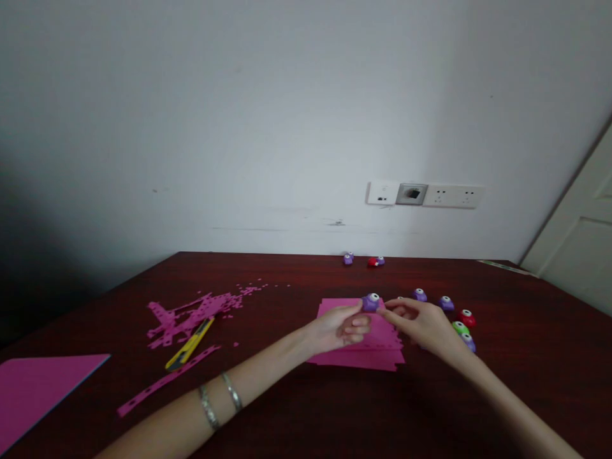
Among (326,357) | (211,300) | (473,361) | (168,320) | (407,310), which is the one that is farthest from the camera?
(211,300)

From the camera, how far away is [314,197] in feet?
2.04

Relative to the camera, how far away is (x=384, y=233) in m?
0.62

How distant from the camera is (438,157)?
50.7 cm

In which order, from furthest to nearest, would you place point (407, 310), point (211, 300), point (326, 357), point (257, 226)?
point (257, 226) → point (211, 300) → point (326, 357) → point (407, 310)

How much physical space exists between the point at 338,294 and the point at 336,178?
430 mm

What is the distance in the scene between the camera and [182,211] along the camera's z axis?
2.337 feet

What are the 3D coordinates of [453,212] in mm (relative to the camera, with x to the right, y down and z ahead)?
(469, -72, 559)

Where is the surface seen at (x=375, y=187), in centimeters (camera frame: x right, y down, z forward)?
(20.9, -16.7, 55.8)

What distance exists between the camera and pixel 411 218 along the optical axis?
0.58 m

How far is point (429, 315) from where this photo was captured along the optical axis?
0.26m

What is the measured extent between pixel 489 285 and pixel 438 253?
187 mm

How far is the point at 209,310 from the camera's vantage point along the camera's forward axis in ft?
1.59

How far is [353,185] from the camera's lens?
57.5cm

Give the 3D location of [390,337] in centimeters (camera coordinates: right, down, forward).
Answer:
(16.3, 27.0, 35.9)

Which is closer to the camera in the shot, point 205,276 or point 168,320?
point 168,320

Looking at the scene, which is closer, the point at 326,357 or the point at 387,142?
the point at 326,357

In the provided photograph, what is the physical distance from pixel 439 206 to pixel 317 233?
406mm

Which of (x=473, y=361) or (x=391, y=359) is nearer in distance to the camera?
(x=473, y=361)

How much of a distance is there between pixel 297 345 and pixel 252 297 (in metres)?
0.26

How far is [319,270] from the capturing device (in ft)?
2.09

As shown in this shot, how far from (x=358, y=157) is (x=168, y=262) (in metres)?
0.76

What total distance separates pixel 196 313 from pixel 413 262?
0.64 metres
